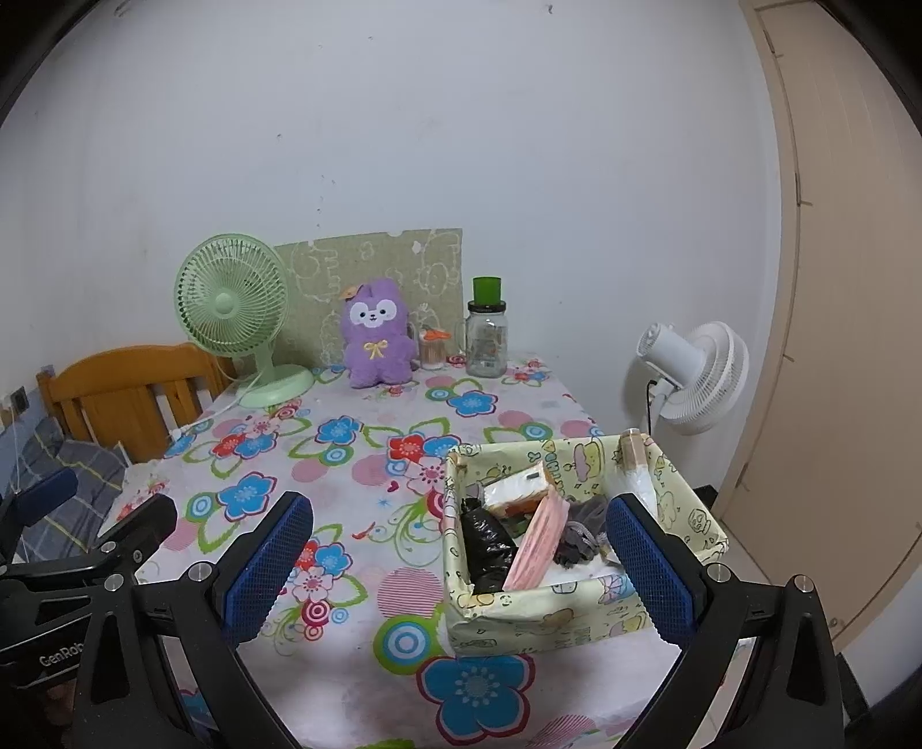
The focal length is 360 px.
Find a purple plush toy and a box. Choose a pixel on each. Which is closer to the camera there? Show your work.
Purple plush toy: at (379, 347), depth ≈ 64.0 cm
Box: at (581, 612), depth ≈ 17.1 cm
Depths: 17.1 < 64.0
Closer: box
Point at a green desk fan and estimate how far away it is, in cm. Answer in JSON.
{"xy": [231, 290], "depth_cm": 46.6}
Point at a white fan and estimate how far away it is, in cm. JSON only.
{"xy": [702, 370], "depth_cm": 66.3}
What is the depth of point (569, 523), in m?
0.261
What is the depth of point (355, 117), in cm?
54.5
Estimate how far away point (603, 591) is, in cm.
16.8
